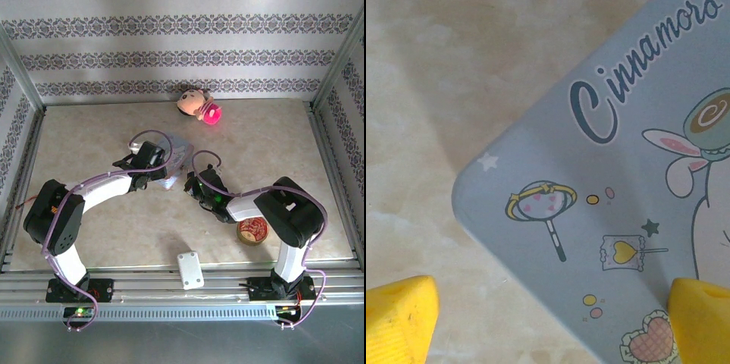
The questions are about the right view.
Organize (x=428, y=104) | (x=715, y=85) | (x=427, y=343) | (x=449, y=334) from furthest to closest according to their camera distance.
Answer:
1. (x=428, y=104)
2. (x=449, y=334)
3. (x=715, y=85)
4. (x=427, y=343)

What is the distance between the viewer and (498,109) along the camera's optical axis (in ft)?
0.578

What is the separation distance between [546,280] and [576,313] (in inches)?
0.54

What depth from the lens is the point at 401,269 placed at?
0.498ft

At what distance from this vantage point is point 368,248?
152 mm

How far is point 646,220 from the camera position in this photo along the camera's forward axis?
10.1 centimetres

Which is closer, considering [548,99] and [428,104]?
[548,99]

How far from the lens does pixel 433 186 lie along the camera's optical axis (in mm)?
162

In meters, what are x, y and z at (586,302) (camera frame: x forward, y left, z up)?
(0.092, -0.012, -0.037)

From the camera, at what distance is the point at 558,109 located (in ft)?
0.329

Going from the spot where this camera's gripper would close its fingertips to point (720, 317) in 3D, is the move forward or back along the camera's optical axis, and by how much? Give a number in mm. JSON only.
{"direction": "back", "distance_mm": 26}

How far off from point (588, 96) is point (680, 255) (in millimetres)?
63

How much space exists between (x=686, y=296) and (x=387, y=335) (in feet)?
0.253

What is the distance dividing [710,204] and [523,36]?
0.149m

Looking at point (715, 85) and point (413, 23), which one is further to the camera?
point (413, 23)

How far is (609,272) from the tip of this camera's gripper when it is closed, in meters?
0.019

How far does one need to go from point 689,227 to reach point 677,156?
0.085ft

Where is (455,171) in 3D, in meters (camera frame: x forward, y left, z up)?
(0.166, 0.051, 0.006)

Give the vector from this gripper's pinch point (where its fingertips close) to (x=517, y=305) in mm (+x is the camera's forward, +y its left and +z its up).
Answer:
(63, 17, -30)

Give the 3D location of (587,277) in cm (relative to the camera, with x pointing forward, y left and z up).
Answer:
(9.3, -1.3, -3.0)

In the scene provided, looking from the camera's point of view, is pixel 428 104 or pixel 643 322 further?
pixel 428 104

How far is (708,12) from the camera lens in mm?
116

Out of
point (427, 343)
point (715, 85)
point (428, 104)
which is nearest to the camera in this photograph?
point (427, 343)

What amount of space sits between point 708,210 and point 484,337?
0.122 metres

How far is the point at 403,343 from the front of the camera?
75mm

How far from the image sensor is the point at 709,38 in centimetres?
11.5

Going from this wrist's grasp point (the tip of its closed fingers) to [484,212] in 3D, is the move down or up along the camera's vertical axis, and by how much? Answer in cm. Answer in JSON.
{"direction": "up", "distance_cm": 2.5}
